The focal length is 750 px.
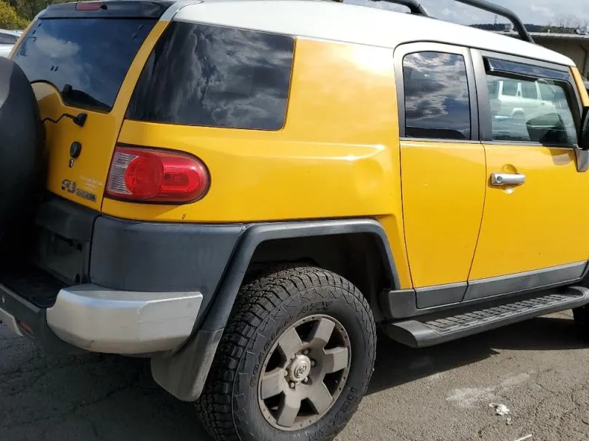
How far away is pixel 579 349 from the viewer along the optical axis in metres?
5.03

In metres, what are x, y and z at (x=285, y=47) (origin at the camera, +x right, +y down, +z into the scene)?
(-0.04, -0.72, 3.08)

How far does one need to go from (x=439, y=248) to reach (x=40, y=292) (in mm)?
1862

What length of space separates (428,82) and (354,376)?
4.76ft

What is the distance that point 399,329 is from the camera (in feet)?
12.0

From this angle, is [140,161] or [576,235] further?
[576,235]

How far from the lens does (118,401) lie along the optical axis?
3746 millimetres

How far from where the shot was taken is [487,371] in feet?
14.8

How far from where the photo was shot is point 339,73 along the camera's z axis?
127 inches

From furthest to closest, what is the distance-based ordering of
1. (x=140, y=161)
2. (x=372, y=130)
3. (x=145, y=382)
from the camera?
(x=145, y=382) > (x=372, y=130) > (x=140, y=161)

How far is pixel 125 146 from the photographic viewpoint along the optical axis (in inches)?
109

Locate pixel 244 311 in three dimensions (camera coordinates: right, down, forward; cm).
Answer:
(-20, 36, 299)

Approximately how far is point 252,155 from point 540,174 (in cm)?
201

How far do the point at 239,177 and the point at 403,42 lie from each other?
1.20 m

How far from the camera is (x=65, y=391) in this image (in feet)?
12.5

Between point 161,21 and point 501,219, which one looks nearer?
point 161,21

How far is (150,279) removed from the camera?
2734 mm

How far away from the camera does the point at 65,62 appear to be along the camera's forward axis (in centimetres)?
333

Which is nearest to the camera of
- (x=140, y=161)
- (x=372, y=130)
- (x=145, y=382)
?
(x=140, y=161)

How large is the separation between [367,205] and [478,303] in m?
1.18

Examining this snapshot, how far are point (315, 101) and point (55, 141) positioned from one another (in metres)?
1.11

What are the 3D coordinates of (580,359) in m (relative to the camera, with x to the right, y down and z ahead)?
(1.85, 0.90, 4.83)
